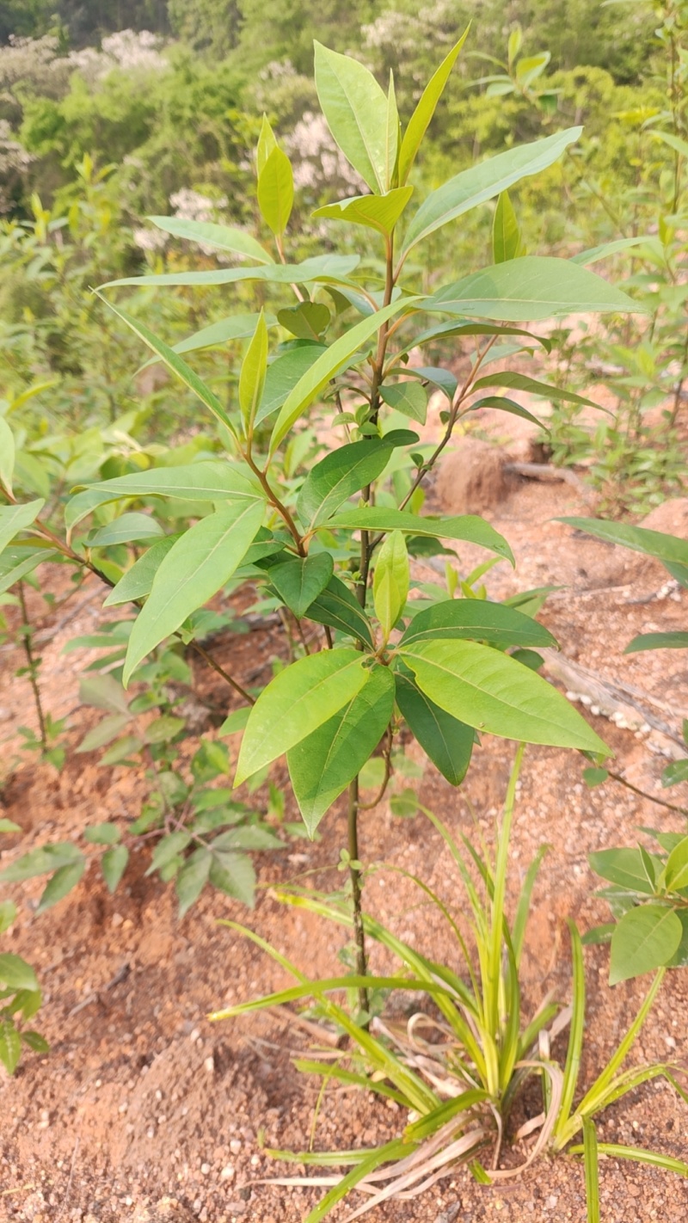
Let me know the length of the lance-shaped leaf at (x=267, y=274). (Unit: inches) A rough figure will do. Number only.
5
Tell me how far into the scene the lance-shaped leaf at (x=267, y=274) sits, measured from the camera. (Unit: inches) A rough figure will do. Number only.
15
